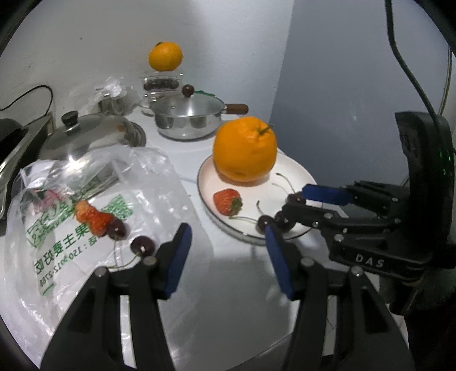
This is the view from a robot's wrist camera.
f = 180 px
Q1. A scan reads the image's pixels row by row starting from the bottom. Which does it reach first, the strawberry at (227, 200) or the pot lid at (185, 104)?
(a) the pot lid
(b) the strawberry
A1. b

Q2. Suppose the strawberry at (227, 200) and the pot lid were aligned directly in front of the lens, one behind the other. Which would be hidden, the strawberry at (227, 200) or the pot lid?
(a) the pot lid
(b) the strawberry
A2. a

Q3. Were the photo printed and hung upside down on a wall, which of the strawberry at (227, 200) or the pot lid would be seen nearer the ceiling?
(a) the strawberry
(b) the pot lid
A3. a

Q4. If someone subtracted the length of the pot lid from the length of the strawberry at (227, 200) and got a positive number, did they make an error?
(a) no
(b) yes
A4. b

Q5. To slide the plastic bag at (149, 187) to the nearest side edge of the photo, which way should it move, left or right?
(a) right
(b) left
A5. b

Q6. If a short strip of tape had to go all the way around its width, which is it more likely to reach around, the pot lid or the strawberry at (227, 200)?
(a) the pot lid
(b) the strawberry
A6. b

